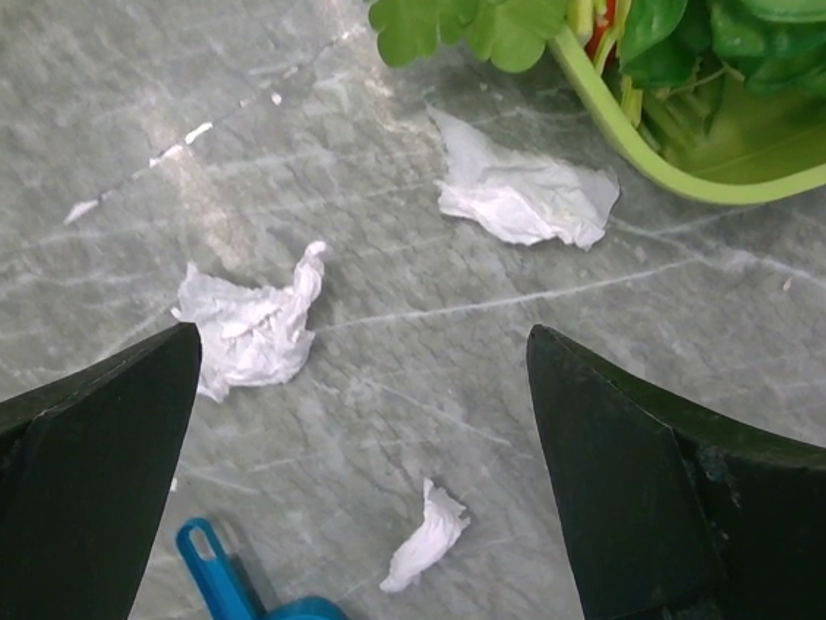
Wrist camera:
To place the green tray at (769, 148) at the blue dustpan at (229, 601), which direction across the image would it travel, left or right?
Left.
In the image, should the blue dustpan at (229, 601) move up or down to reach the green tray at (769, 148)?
Up.
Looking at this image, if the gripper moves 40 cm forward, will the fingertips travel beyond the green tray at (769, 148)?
Yes.
